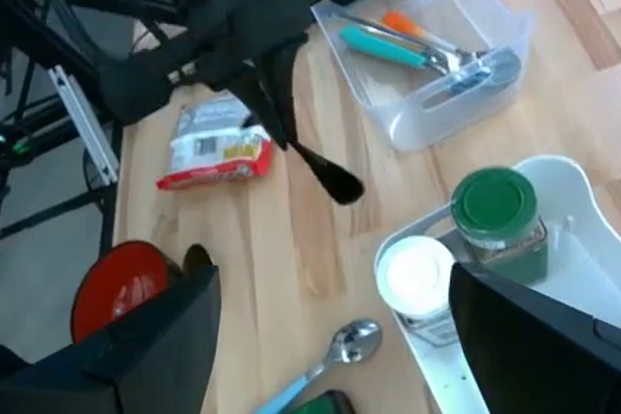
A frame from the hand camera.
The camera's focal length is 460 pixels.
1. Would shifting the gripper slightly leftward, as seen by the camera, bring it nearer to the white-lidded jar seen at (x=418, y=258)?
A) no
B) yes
A)
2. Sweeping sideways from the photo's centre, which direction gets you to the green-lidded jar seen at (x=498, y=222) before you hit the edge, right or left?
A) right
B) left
A)
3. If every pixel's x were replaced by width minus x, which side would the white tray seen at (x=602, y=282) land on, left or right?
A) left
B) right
A)
